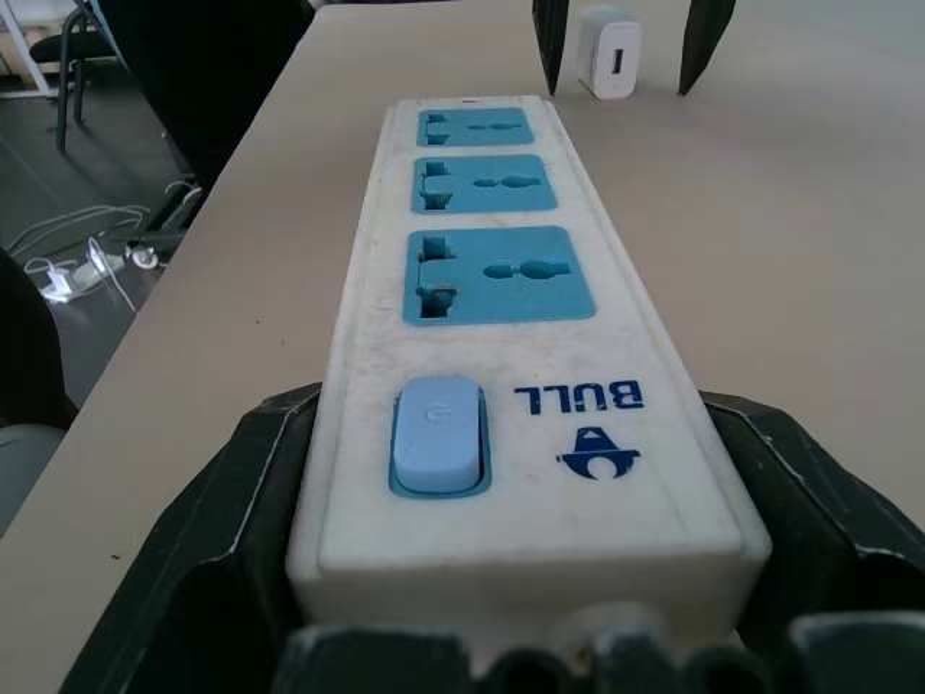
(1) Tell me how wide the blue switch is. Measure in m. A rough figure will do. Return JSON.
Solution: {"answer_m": 0.01}
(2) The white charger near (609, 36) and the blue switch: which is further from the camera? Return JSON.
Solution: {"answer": "white charger"}
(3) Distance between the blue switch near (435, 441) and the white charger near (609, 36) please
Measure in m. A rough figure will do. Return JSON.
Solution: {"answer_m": 0.27}
